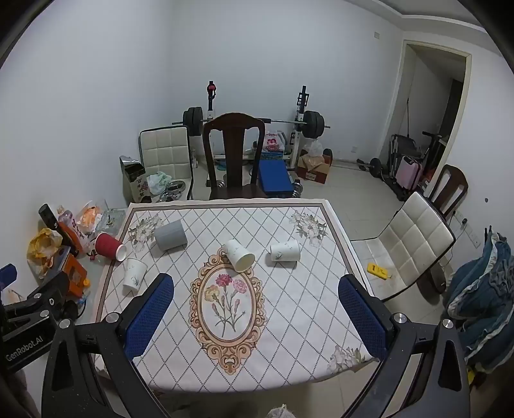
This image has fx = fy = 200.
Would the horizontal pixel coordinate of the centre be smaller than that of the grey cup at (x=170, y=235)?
no
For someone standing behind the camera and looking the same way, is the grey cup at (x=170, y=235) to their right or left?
left
